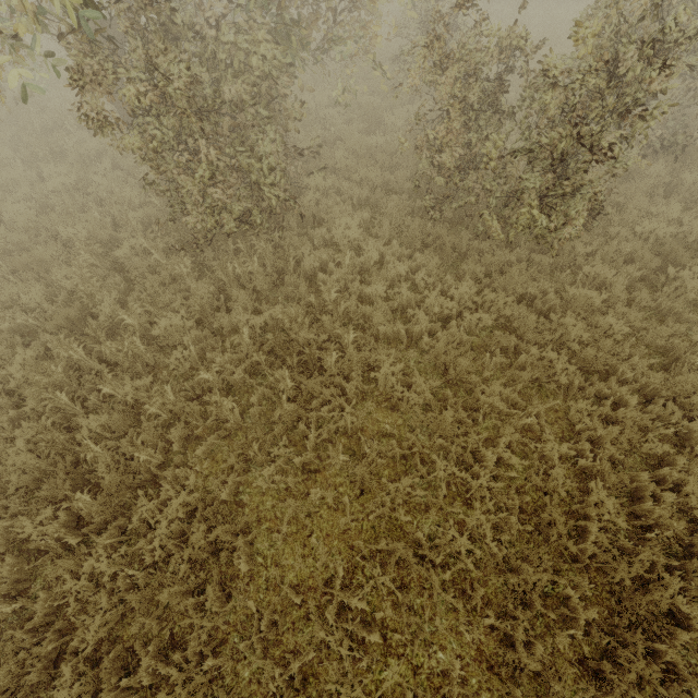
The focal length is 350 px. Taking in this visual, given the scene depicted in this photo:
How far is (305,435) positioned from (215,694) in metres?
2.98

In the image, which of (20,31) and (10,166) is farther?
(10,166)

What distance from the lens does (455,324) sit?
5.82m

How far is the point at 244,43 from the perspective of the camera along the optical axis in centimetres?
540

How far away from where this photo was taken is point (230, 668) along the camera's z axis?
3.81 m

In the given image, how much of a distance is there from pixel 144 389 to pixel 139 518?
189cm

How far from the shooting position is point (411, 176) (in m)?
8.41

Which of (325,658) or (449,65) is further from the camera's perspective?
(449,65)

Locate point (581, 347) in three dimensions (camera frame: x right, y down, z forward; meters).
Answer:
(3.76, -0.03, 5.63)

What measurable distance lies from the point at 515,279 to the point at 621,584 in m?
4.54

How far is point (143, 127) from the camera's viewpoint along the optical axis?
4.78 metres

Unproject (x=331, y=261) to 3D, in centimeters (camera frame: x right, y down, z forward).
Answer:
(-35, -173, 687)

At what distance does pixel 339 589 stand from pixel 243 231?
21.2 ft

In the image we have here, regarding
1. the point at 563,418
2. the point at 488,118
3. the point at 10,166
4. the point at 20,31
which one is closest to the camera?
the point at 20,31

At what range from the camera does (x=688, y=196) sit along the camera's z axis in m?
7.70

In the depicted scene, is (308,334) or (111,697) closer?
(111,697)

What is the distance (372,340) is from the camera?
17.9ft

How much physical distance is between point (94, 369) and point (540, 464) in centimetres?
709

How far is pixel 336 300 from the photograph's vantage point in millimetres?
6125

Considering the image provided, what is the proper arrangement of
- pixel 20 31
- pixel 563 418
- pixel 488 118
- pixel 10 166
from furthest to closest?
1. pixel 10 166
2. pixel 488 118
3. pixel 563 418
4. pixel 20 31

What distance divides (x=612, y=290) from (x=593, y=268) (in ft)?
1.62

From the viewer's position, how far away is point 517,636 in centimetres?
373

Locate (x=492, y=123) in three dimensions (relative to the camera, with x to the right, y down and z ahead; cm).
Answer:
(270, -423, 656)
